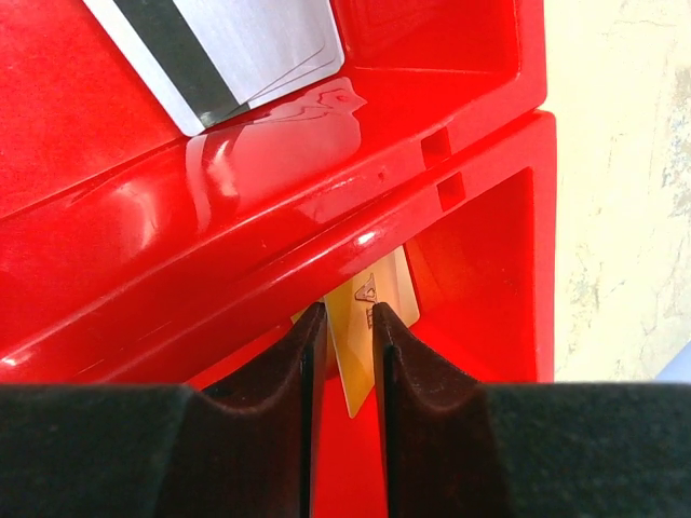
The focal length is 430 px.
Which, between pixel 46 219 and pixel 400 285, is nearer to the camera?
pixel 46 219

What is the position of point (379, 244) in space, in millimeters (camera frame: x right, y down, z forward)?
(5, -4, 86)

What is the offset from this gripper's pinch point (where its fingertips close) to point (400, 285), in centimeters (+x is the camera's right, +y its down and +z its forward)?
(2.2, -0.7, 3.8)

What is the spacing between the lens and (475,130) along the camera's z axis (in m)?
0.090

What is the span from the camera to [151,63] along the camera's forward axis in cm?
11.2

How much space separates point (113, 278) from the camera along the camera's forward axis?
6.9cm

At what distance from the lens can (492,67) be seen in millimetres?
95

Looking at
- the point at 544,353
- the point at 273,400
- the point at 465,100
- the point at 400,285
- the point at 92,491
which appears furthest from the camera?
the point at 400,285

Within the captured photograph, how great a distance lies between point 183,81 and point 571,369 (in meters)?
0.345

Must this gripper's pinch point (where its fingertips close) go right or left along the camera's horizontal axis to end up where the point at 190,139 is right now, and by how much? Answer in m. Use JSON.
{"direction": "left", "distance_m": 0.047}

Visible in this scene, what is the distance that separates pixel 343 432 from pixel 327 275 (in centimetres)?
11.5

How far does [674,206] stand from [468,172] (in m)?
0.325

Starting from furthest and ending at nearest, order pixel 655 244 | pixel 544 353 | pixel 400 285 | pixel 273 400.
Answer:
pixel 655 244
pixel 400 285
pixel 544 353
pixel 273 400

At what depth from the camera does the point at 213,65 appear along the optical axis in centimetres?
12.0

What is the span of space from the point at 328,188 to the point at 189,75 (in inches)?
2.72

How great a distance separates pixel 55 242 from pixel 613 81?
268 millimetres

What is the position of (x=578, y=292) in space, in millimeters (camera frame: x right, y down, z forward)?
(160, 20, 299)

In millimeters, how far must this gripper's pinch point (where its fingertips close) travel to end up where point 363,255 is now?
67

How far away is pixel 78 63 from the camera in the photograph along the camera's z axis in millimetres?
110

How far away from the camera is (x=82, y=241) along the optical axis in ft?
0.287

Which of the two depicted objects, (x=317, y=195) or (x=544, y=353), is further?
(x=544, y=353)

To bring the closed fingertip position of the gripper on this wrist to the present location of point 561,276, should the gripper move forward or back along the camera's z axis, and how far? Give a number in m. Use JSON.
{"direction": "forward", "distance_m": 0.130}

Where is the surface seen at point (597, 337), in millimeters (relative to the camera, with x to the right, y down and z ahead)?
(199, 59, 342)

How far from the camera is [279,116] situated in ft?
0.401

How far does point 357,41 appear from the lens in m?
0.133

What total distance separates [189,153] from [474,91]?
0.075 m

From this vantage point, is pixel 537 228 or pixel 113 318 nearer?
pixel 113 318
